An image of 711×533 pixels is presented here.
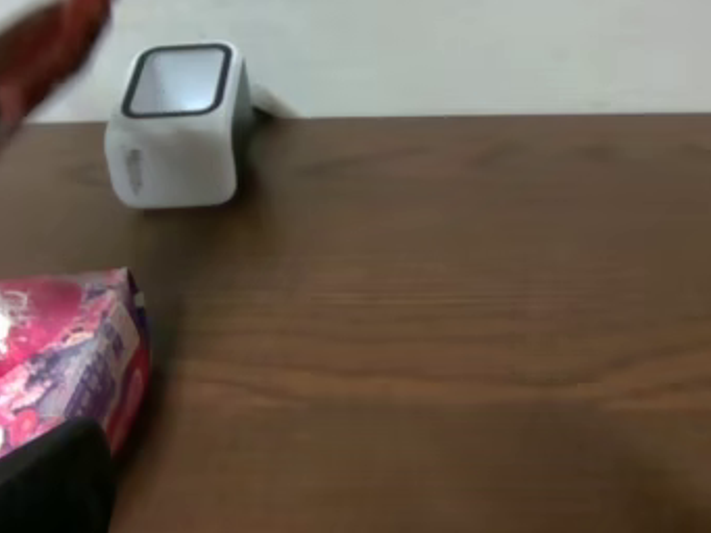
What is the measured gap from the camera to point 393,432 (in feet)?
1.021

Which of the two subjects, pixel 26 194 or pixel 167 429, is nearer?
pixel 167 429

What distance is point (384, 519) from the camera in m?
0.275

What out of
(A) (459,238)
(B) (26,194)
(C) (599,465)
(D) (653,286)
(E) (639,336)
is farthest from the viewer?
(B) (26,194)

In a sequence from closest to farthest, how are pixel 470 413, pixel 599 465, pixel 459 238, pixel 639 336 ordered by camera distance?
1. pixel 599 465
2. pixel 470 413
3. pixel 639 336
4. pixel 459 238

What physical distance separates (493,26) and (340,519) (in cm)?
40.8

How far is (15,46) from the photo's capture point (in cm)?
29.1

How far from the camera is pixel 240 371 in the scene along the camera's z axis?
0.357 metres

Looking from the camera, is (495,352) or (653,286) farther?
(653,286)

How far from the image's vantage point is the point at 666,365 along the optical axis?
0.320m

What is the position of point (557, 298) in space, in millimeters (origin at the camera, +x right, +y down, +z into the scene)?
(114, 18, 372)

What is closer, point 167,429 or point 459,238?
point 167,429

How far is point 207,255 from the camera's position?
44.9 centimetres

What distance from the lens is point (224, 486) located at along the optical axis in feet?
0.985

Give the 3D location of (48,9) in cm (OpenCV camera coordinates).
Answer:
(-13.2, -11.2, 30.4)

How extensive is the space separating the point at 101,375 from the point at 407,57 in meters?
0.377

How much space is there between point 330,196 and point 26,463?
0.415 metres

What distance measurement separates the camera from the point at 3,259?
0.471 metres

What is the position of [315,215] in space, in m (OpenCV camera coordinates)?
(-0.026, -0.036, 0.473)

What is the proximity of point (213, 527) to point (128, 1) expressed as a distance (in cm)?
46.2

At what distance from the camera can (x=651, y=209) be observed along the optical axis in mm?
434

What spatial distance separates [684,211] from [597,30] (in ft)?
0.597

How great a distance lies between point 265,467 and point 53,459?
0.739 ft
